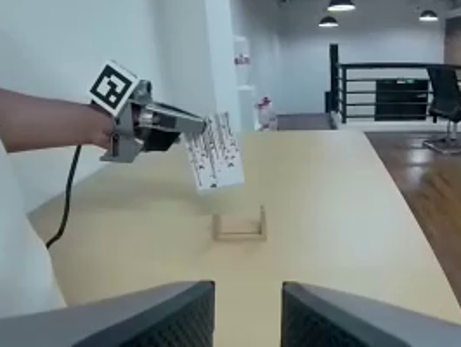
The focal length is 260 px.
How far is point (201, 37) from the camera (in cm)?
139.8
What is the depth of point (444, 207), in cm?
167.6
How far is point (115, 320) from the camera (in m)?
0.070
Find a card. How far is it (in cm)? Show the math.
Pixel: (215, 151)
Edges: (206, 126), (223, 188)
Apparent span = √((223 - 206)² + (188 - 126)²) = 64 px
Physical span ≈ 10.9 cm
Distance = focal length · physical span / apparent span = 260 · 10.9 / 64 = 44.3 cm
